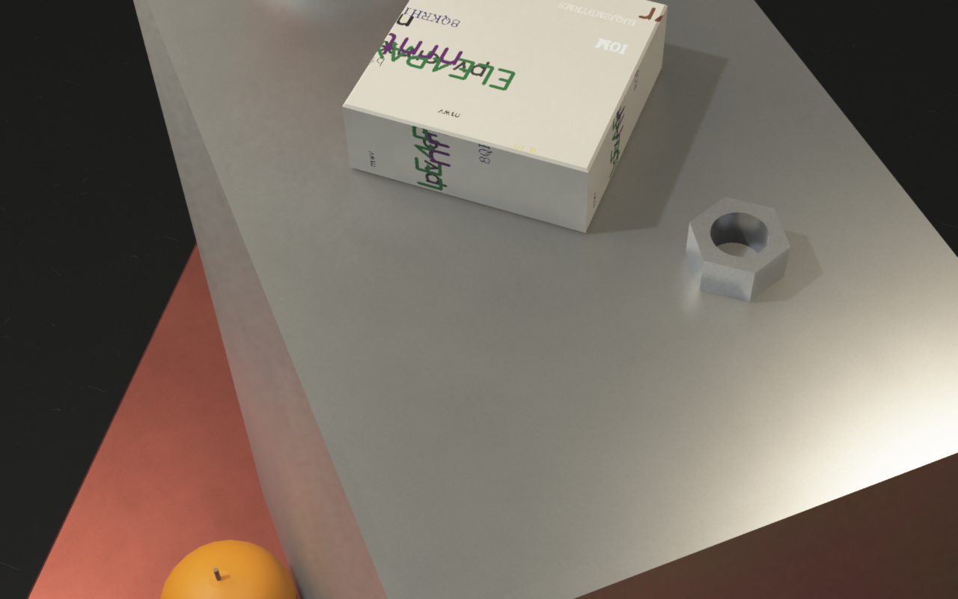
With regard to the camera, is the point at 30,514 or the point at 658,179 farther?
the point at 30,514

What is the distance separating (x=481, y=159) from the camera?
17.43 inches

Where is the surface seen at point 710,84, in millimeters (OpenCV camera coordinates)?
(76, -70, 489)

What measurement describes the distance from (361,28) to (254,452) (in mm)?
376

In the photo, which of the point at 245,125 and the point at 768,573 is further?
the point at 245,125

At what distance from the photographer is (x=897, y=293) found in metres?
0.434

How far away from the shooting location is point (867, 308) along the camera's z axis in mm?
431

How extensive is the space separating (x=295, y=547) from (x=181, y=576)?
93 millimetres

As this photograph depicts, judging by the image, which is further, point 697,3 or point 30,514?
point 30,514

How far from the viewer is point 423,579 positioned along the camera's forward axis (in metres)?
0.380

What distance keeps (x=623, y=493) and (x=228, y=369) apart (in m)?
0.589

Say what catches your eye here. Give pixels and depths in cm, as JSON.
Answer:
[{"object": "box", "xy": [508, 100], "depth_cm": 44.7}]

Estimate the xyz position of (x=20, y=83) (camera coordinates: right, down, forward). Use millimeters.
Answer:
(-662, -312, 2165)

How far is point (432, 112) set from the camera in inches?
17.51

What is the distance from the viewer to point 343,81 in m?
0.494

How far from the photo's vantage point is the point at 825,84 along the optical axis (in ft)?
6.971

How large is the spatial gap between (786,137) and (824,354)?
0.085 m

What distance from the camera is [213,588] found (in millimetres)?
779
